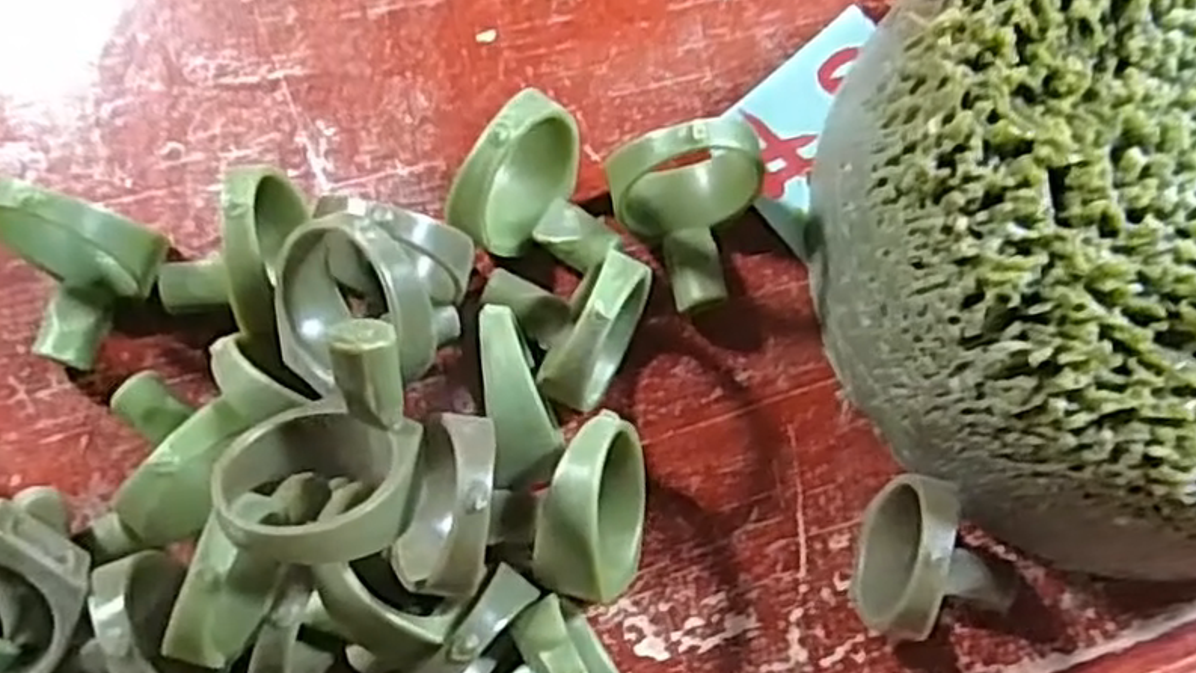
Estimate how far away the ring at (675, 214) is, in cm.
15.3
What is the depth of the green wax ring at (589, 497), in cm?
14.6
